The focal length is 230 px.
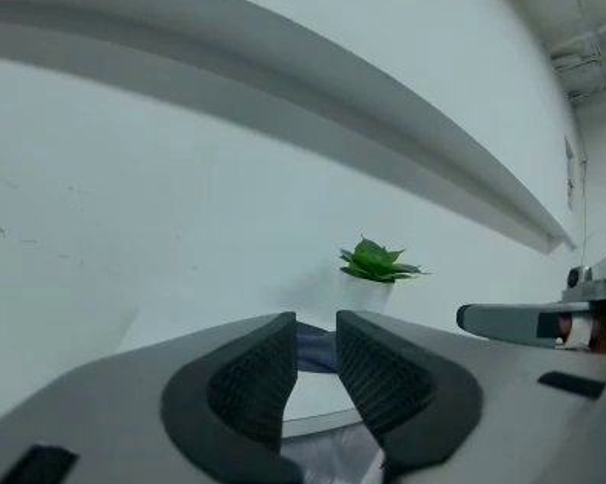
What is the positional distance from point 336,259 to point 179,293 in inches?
13.57

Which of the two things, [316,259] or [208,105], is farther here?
[316,259]

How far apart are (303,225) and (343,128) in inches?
10.00

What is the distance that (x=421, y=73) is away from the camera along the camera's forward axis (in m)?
0.379

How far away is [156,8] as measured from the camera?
26.0cm

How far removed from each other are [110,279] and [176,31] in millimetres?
511

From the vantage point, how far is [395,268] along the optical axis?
382 millimetres

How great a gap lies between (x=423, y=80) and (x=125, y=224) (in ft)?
2.184

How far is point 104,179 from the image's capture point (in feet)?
1.148

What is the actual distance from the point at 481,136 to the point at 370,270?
0.498 m

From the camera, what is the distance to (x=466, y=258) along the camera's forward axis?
2.500 ft

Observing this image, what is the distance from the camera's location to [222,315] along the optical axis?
0.471m

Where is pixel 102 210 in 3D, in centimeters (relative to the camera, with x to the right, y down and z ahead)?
(-37.2, -4.4, 35.9)

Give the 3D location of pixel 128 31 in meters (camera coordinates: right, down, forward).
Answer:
(-0.376, -0.413, 0.299)

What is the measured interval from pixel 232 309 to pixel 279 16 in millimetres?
551

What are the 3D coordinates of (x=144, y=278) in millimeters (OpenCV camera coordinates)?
(-301, 77, 406)

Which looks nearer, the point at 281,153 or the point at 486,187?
the point at 281,153

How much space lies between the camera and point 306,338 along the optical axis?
0.289 meters

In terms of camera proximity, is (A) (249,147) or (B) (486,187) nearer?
(A) (249,147)

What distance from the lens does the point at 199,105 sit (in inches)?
15.30

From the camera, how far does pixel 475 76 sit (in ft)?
1.487
